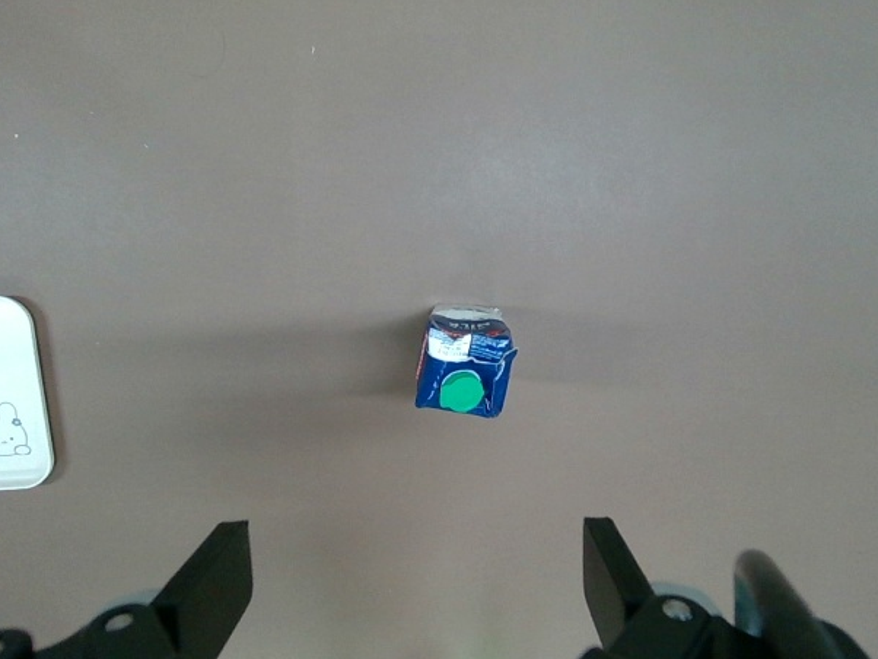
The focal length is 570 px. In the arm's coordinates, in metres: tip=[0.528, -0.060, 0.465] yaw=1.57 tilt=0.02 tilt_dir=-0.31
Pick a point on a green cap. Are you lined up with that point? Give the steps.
Green cap: pixel (461, 387)
Spot straight below the gripper: (438, 356)
Error right in the picture ≈ 0.018 m
Error up in the picture ≈ -0.024 m
Picture right, in the arm's axes = (cos(yaw), sin(yaw)) = (cos(1.57), sin(1.57)) = (0.001, 1.000)
Picture up, in the arm's axes = (-sin(yaw), cos(yaw)) = (-1.000, 0.001)
Move = error right × picture right + error up × picture up = 0.018 × (0.001, 1.000) + (-0.024) × (-1.000, 0.001) = (0.024, 0.018) m
Target = tip + move = (0.528, -0.060) + (0.024, 0.018) = (0.552, -0.042) m
Length of the move = √(0.024² + 0.018²) = 0.030 m
Lined up (within 0.02 m)? 0.030 ≥ 0.02, so no
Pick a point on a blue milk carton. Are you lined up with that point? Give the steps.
Blue milk carton: pixel (468, 349)
Spot straight below the gripper: (438, 356)
Error right in the picture ≈ 0.024 m
Error up in the picture ≈ 0.004 m
Picture right, in the arm's axes = (cos(yaw), sin(yaw)) = (cos(1.57), sin(1.57)) = (0.001, 1.000)
Picture up, in the arm's axes = (-sin(yaw), cos(yaw)) = (-1.000, 0.001)
Move = error right × picture right + error up × picture up = 0.024 × (0.001, 1.000) + 0.004 × (-1.000, 0.001) = (-0.004, 0.024) m
Target = tip + move = (0.528, -0.060) + (-0.004, 0.024) = (0.524, -0.036) m
Length of the move = √((-0.004)² + 0.024²) = 0.024 m
Lined up (within 0.02 m)? 0.024 ≥ 0.02, so no
